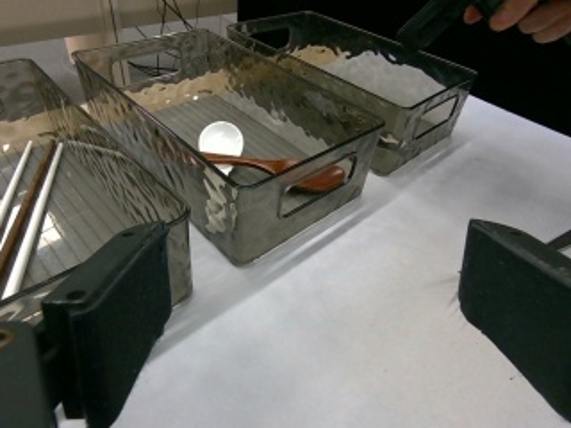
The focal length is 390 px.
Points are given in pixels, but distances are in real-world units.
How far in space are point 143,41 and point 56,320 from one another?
0.408 meters

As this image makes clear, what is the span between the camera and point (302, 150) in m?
0.407

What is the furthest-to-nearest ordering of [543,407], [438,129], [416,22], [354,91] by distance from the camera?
[438,129] > [354,91] > [416,22] > [543,407]

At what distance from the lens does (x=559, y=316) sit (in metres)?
0.067

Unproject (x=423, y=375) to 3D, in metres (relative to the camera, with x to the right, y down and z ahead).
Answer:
(0.086, 0.101, 0.240)

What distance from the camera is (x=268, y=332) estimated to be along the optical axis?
250 millimetres

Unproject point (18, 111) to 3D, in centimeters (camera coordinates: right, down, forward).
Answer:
(-25.0, -9.6, 35.9)

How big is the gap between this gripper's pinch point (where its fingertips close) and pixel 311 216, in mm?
202

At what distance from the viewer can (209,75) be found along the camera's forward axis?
47.1 centimetres

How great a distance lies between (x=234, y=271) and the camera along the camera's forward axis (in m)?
0.284

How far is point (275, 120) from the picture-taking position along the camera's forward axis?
0.421 metres

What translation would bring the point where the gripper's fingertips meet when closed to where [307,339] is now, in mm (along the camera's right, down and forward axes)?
(5, 74, 136)

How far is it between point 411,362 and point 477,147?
310 millimetres

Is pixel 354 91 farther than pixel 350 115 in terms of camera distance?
Yes

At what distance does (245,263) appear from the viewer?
28.6cm

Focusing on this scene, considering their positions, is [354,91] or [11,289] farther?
[354,91]

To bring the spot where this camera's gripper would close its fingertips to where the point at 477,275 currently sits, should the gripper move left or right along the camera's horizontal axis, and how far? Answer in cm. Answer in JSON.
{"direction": "right", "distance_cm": 3.4}

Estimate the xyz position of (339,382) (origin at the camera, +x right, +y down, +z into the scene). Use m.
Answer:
(0.033, 0.101, 0.231)

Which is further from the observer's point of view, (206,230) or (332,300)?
(206,230)

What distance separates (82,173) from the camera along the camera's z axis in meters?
0.343

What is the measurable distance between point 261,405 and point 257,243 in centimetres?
10.8

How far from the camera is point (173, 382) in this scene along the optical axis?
0.723ft

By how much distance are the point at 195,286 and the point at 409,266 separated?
16.5cm

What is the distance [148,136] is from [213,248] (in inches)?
4.05

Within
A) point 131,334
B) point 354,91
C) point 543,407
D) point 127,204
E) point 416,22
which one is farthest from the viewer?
point 354,91

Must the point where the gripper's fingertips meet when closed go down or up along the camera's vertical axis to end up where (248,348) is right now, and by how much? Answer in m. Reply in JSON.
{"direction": "down", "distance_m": 0.076}

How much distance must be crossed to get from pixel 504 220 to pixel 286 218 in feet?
0.713
